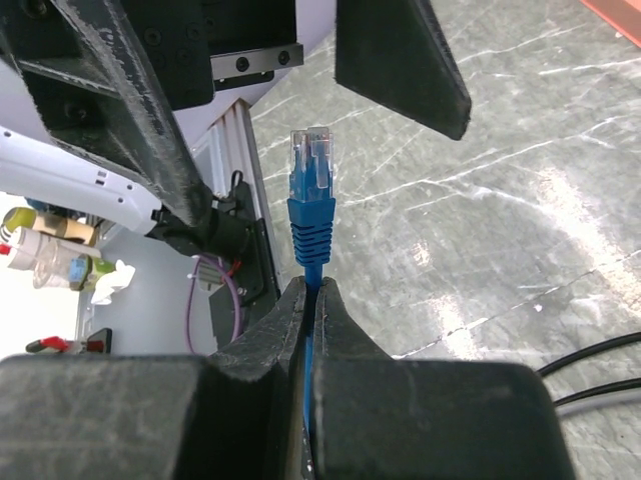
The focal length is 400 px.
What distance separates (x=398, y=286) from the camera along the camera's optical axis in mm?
407

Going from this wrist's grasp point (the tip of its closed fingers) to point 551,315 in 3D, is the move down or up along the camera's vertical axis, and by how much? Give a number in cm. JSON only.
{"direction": "down", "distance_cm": 4.4}

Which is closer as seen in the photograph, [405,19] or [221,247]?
[405,19]

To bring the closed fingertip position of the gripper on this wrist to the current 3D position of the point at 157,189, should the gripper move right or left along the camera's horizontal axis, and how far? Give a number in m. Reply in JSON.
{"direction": "left", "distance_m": 0.040}

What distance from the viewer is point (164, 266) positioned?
2.311 ft

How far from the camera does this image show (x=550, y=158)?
351mm

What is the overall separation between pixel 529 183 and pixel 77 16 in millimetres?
361

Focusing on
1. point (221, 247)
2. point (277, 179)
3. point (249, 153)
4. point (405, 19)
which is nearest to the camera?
point (405, 19)

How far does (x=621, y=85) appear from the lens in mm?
334

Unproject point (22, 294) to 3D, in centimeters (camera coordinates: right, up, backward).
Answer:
(-67.1, -12.5, -85.6)

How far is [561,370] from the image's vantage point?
29.7cm

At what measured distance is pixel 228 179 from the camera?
2.176ft

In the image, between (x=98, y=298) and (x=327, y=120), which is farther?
(x=98, y=298)

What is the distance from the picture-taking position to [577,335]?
0.298m

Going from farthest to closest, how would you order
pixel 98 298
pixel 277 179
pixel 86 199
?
pixel 98 298, pixel 277 179, pixel 86 199

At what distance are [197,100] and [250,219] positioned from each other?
43.8cm

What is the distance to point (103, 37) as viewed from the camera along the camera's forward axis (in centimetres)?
8.8

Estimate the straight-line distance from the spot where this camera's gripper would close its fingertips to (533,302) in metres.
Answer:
0.250

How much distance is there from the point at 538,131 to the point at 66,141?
0.377 metres

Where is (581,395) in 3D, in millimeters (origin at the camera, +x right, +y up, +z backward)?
(185, -115, -285)

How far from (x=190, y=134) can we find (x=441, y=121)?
0.722m

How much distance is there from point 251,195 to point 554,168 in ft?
1.337

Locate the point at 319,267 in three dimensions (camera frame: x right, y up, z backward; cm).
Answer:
(-0.3, -1.0, -13.2)

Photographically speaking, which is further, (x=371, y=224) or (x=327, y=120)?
(x=327, y=120)

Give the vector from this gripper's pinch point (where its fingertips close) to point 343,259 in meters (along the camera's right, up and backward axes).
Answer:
(0.023, -0.007, -0.314)

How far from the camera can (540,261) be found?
0.330m

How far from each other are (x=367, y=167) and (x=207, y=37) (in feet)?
1.114
